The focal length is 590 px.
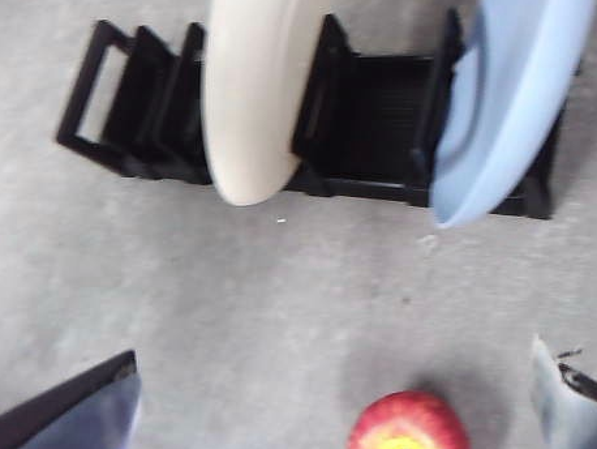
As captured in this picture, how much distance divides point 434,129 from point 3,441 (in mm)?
341

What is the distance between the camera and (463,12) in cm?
46.3

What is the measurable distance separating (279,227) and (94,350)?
0.669ft

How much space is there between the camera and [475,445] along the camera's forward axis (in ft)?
1.176

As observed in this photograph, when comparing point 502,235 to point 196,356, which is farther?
point 196,356

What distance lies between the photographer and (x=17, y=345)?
0.579 m

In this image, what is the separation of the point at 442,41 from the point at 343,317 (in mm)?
202

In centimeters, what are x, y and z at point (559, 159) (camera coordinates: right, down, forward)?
(17.6, -4.4, 38.9)

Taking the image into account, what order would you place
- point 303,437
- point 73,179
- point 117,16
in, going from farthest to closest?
point 117,16, point 73,179, point 303,437

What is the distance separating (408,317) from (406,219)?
7.3 cm

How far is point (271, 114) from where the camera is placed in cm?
35.5

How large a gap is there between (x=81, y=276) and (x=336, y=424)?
29.6 cm

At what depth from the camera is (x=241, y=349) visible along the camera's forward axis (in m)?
0.460

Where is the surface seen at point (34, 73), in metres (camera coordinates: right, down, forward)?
(-0.297, -0.170, 0.702)

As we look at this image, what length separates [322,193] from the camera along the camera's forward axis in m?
0.463

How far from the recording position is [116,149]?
0.532 m

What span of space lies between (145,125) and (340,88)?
0.618 feet

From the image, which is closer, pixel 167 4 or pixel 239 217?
pixel 239 217

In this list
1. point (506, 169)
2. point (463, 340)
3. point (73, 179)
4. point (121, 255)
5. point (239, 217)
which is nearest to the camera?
point (506, 169)

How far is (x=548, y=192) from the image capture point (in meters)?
0.359

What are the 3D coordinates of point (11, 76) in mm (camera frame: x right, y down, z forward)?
(-333, -171, 723)

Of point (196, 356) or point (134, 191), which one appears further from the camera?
point (134, 191)

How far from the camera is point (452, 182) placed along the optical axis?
38.2 centimetres
